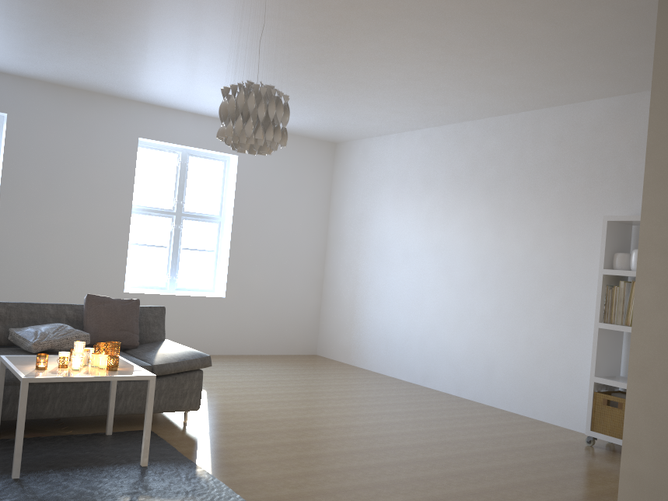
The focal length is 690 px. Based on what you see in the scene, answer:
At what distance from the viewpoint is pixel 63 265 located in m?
7.30

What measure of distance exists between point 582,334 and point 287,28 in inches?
134

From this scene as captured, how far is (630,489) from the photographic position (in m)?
1.10

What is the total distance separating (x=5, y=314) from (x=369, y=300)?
427cm

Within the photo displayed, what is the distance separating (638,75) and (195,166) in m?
5.13

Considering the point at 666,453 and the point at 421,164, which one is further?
the point at 421,164

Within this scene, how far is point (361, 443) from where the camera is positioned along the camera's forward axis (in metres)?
4.71

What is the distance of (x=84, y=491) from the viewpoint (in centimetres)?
336

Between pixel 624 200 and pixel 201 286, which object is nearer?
pixel 624 200

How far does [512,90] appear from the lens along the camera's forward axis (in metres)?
5.75

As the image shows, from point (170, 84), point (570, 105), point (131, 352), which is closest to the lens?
point (131, 352)

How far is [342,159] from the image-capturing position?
8944mm

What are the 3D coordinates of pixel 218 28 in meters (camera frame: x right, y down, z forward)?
(-0.82, -1.57, 4.91)

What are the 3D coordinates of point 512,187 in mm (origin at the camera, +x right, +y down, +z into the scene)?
(1686, -593, 6473)

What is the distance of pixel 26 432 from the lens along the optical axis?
4.30m

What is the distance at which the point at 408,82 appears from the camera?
5.83 metres

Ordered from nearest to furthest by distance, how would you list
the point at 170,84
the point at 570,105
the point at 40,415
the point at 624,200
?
1. the point at 40,415
2. the point at 624,200
3. the point at 570,105
4. the point at 170,84

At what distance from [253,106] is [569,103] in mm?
3647

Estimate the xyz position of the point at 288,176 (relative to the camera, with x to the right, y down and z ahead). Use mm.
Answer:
(-567, -938, 8737)

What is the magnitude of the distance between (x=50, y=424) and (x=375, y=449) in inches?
83.7

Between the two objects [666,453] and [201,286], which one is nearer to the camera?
[666,453]

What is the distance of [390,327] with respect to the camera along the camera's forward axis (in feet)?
25.6

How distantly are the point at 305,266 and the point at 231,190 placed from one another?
1.37 meters
